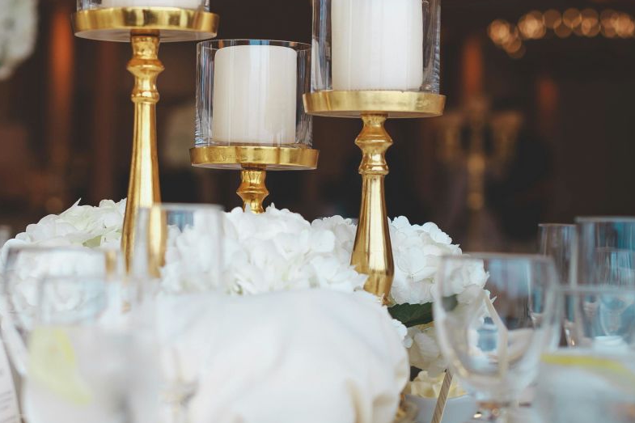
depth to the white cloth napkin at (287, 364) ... 120.1 cm
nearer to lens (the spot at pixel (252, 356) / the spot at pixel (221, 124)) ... the spot at pixel (252, 356)
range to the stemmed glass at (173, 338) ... 116.7 cm
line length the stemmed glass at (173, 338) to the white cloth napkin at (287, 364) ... 7.9 cm
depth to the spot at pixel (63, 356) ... 110.1 cm
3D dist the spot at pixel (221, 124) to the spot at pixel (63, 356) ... 51.2 cm
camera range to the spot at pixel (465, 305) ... 117.4 cm
